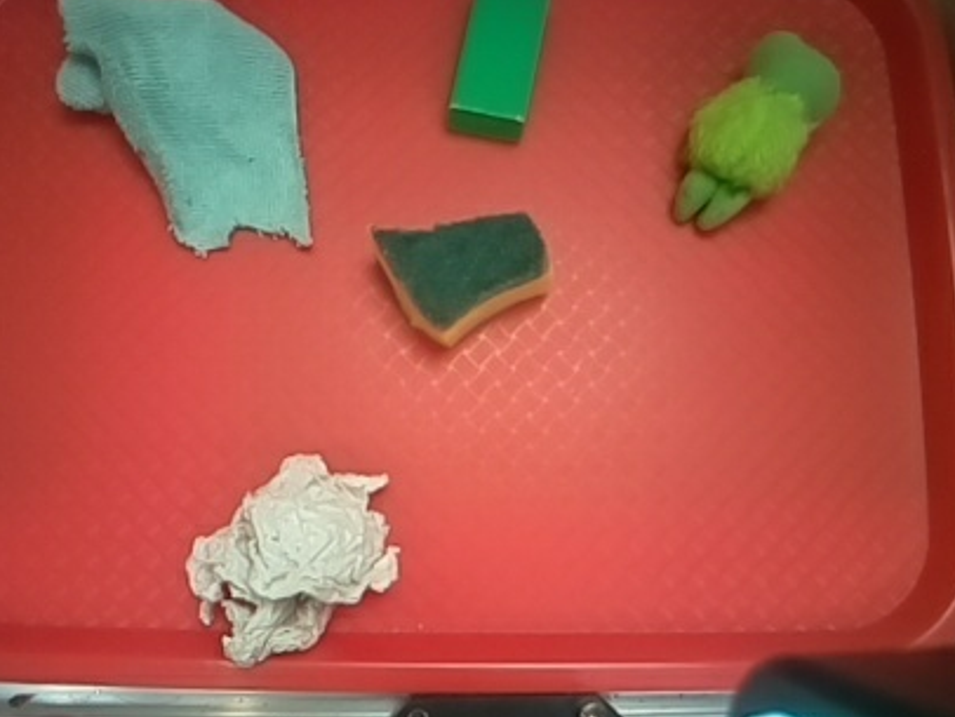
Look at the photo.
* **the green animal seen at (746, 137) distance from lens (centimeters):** 26.8
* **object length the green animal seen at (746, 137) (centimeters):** 7.6
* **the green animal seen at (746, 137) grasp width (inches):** 1.5
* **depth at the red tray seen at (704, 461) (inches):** 10.9
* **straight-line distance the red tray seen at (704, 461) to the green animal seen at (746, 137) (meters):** 0.116
